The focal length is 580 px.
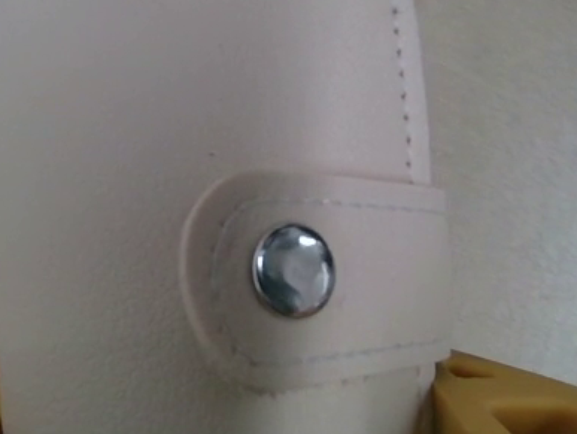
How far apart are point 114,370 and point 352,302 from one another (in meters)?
0.03

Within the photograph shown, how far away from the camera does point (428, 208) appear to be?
2.95 inches

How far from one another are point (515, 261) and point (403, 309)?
0.201 ft

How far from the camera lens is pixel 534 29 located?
126mm

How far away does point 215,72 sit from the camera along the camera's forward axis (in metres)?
0.06

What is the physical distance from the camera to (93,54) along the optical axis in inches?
2.38

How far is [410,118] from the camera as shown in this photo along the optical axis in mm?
76

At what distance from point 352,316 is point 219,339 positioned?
15mm

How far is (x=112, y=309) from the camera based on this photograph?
0.06 m

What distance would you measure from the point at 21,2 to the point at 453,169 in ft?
0.30

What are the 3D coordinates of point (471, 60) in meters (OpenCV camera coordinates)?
(0.039, -0.034, 0.127)

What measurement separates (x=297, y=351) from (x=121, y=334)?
18 millimetres

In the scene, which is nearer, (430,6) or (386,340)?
(386,340)

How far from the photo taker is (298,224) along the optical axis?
62 millimetres

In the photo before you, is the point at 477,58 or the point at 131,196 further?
the point at 477,58

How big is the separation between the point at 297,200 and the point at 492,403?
37 mm

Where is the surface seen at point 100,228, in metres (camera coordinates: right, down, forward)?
(-0.020, 0.001, 0.060)

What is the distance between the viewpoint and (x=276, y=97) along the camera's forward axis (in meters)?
0.07

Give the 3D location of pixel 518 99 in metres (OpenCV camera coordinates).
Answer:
(0.048, -0.025, 0.126)

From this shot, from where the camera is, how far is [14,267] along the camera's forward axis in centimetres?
6.2

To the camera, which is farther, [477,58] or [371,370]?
[477,58]
